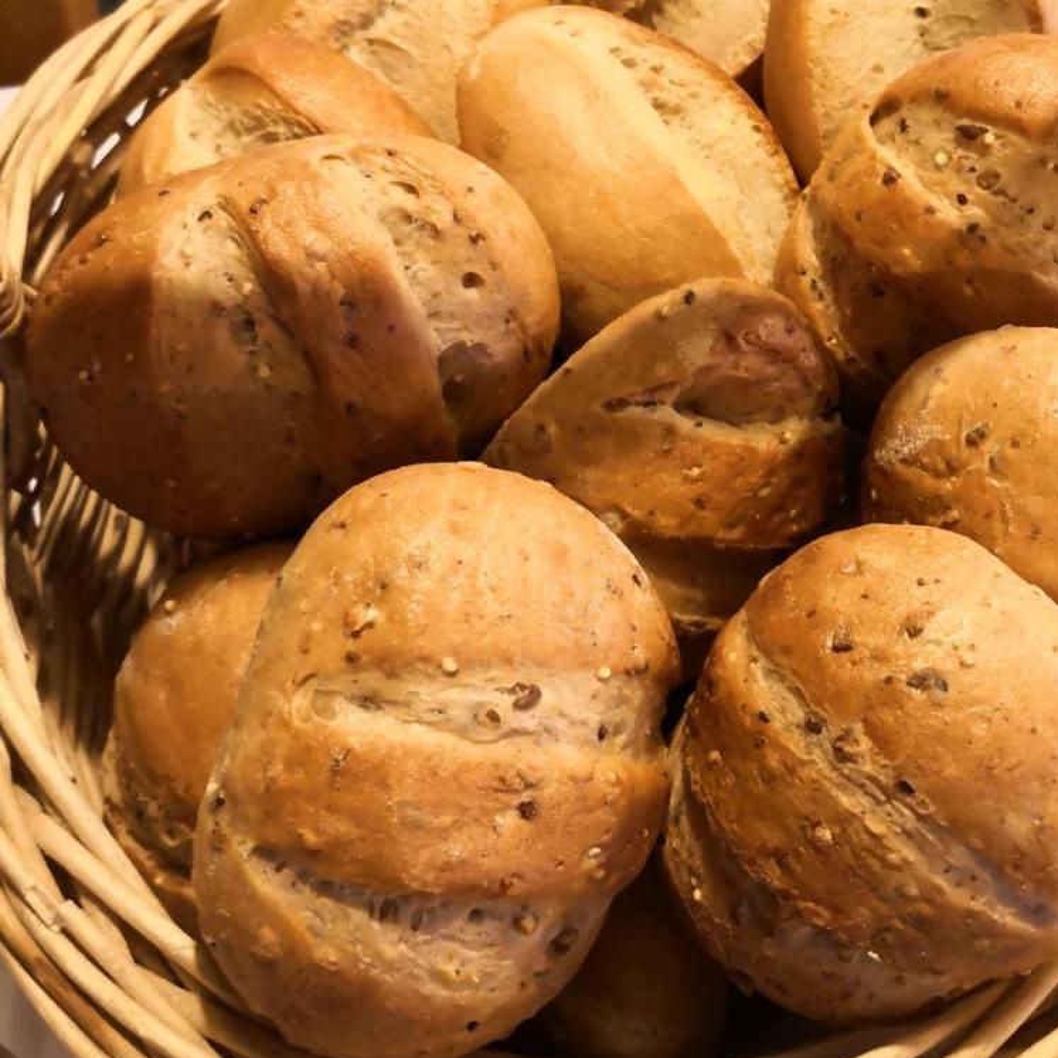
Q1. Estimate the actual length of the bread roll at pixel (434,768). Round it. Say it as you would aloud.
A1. eleven centimetres

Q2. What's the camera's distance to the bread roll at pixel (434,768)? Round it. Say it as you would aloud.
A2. thirty-nine centimetres

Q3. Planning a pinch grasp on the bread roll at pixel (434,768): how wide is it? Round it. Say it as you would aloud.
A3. eight centimetres

